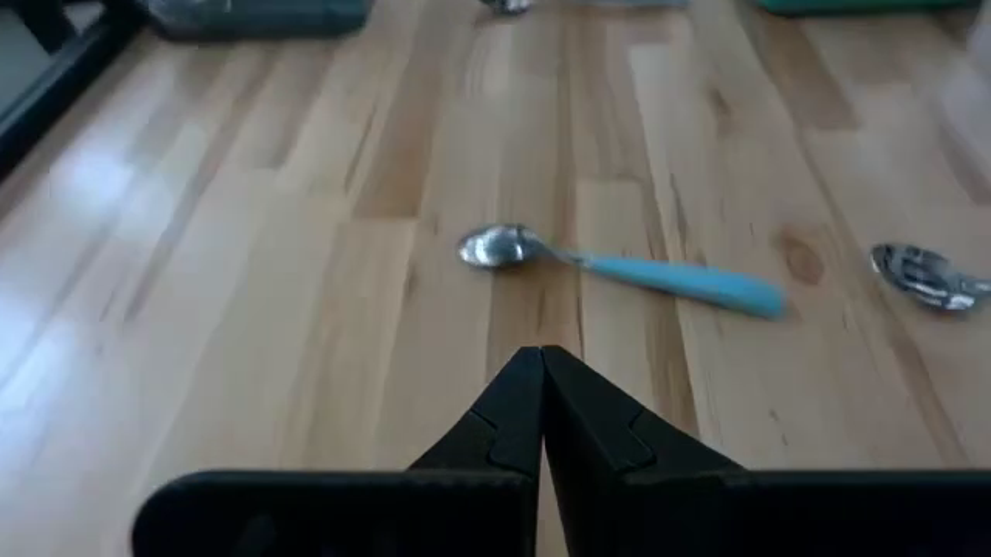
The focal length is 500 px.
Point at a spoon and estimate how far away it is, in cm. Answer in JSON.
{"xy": [497, 246], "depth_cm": 25.6}
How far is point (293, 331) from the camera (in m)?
0.239
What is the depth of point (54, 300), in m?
0.258
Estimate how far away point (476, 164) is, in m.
0.301
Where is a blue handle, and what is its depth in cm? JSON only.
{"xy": [728, 288], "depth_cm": 22.8}
